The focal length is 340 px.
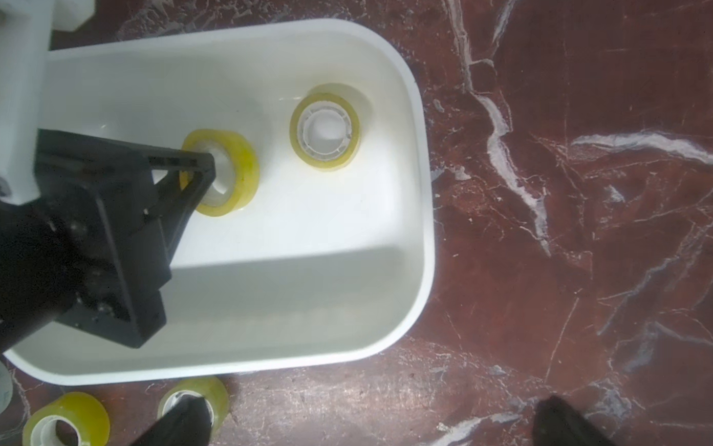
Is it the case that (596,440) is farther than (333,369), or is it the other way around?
(333,369)

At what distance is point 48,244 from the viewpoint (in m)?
0.123

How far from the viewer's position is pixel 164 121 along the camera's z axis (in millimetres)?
245

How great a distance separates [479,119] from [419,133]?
0.085 m

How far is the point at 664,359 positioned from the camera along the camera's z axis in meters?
0.237

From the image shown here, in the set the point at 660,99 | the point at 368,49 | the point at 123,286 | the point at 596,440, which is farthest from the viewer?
the point at 660,99

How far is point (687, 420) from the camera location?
239 mm

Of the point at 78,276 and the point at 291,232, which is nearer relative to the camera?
the point at 78,276

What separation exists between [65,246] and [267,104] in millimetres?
148

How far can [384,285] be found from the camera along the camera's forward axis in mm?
232

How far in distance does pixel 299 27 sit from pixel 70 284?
0.143m

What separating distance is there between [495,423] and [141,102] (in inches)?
12.85

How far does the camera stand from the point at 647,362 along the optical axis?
238 mm

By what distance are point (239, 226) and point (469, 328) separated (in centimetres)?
17.6

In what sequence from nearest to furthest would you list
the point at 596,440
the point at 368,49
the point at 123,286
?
1. the point at 596,440
2. the point at 123,286
3. the point at 368,49

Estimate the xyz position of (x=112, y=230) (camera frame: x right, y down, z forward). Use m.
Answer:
(-0.081, 0.002, 0.119)

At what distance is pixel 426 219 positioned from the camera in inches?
6.93

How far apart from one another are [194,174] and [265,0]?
4.97 inches

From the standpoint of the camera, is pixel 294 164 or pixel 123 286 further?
pixel 294 164

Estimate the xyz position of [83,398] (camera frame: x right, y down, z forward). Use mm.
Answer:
(-197, 118, 259)

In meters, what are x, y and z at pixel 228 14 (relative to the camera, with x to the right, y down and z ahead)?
(-0.089, -0.136, 0.242)

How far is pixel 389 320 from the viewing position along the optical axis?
0.193m

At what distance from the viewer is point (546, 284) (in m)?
0.239
